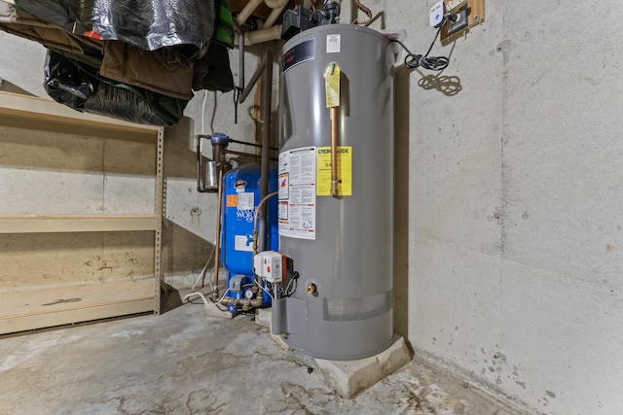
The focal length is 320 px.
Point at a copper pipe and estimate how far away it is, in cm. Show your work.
Pixel: (218, 228)
Edge pixels: (215, 298), (222, 155)
Size in pixels = sqrt((222 - 215)**2 + (298 - 155)**2) = 143 px
Actual size ~ 97.7 cm
Distance from the camera = focal length * actual size / size in pixels = 320 * 97.7 / 143 = 218.6 cm
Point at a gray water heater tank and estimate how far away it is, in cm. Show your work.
Pixel: (347, 217)
Edge pixels: (335, 24), (338, 357)
Size in pixels = sqrt((338 - 335)**2 + (357 - 24)**2) = 333 px
Actual size ~ 140.6 cm
Distance from the camera = focal length * actual size / size in pixels = 320 * 140.6 / 333 = 135.1 cm
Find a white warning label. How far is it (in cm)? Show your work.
Pixel: (297, 193)
Edge pixels: (297, 237), (298, 149)
Size in pixels = sqrt((298 - 297)**2 + (237 - 149)**2) = 88 px
Actual size ~ 38.5 cm
Distance from the camera = focal length * actual size / size in pixels = 320 * 38.5 / 88 = 140.0 cm
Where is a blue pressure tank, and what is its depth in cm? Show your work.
Pixel: (242, 225)
Edge pixels: (233, 309), (250, 165)
Size in pixels = sqrt((250 - 233)**2 + (309 - 165)**2) = 145 px
Actual size ~ 92.0 cm
Distance from the camera = focal length * actual size / size in pixels = 320 * 92.0 / 145 = 203.0 cm
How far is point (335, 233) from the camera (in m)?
1.310
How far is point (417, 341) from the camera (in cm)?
147.3
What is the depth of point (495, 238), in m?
1.199
